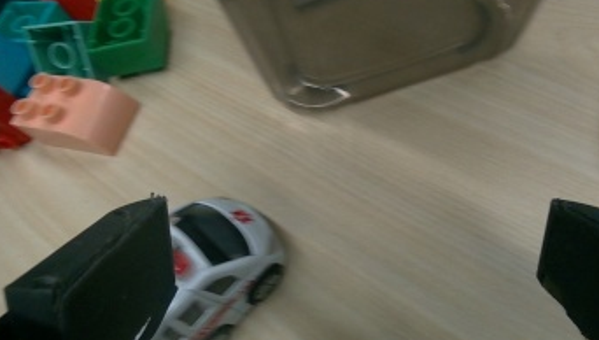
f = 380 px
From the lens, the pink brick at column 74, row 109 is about 18.8 centimeters away.
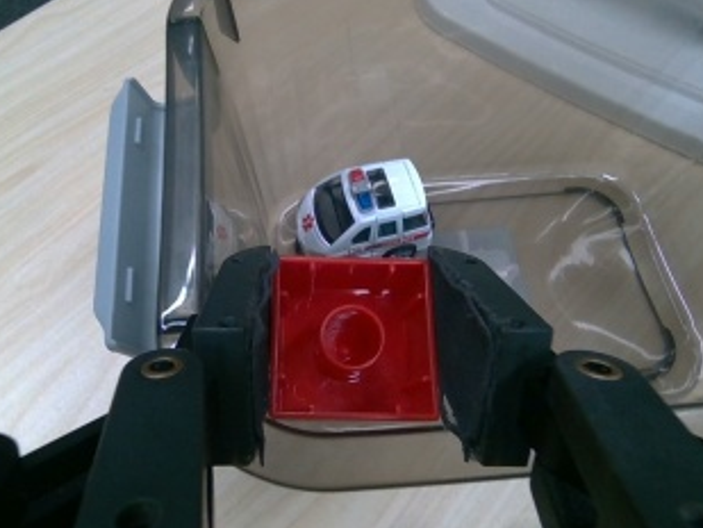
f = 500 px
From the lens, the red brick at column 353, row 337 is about 10.2 centimeters away.
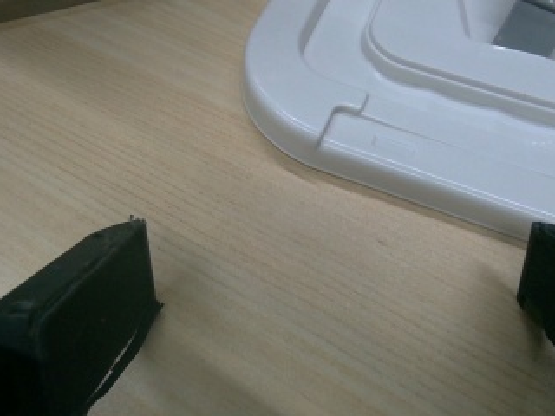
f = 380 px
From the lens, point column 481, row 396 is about 8.3 centimeters away.
